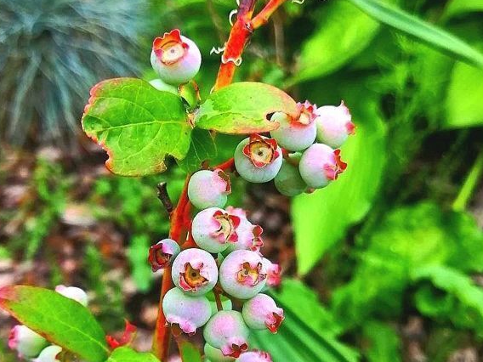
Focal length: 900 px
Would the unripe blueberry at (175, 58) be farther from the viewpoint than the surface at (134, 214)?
No.
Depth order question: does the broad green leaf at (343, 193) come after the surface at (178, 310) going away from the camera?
Yes.
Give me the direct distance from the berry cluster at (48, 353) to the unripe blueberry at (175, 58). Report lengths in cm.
8.5 centimeters.
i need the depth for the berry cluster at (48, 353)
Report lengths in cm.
23.6 centimeters.
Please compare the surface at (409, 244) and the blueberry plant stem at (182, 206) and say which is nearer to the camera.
The blueberry plant stem at (182, 206).
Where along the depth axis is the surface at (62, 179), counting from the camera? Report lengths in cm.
65.4 centimeters.
